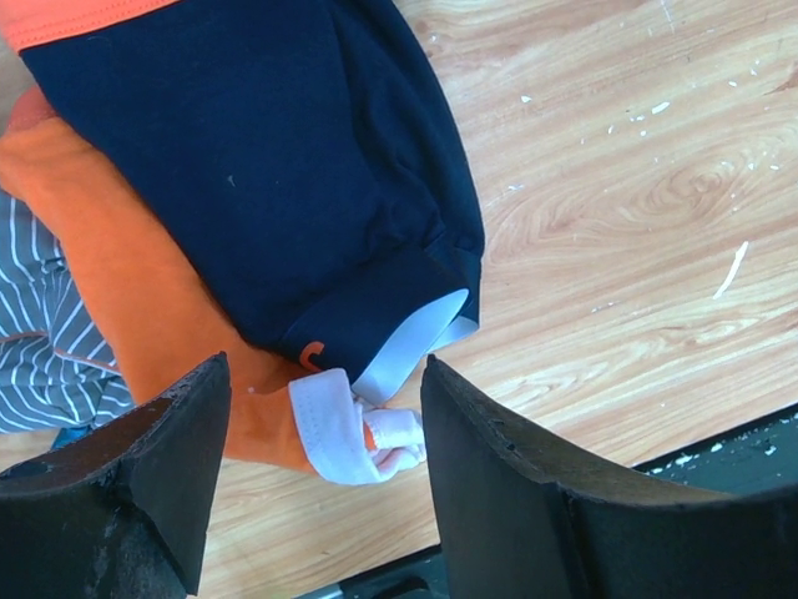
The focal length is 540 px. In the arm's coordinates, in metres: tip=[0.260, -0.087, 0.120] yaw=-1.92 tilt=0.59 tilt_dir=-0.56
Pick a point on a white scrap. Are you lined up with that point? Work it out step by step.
White scrap: pixel (741, 255)
Spot straight below the gripper: (306, 309)
Gap right in the picture ≈ 0.247 m
Gap up in the picture ≈ 0.000 m
Picture right, in the arm's axes = (cos(yaw), sin(yaw)) = (cos(-1.92), sin(-1.92)) = (-0.342, -0.940)
Picture up, in the arm's axes = (-sin(yaw), cos(yaw)) = (0.940, -0.342)
Move = gap right × picture right + gap up × picture up = 0.247 × (-0.342, -0.940) + 0.000 × (0.940, -0.342) = (-0.084, -0.232) m
Target = tip + move = (0.260, -0.087) + (-0.084, -0.232) = (0.176, -0.319) m
Length of the move = √((-0.084)² + (-0.232)²) = 0.247 m
Lined up (within 0.02 m)? 0.247 ≥ 0.02, so no
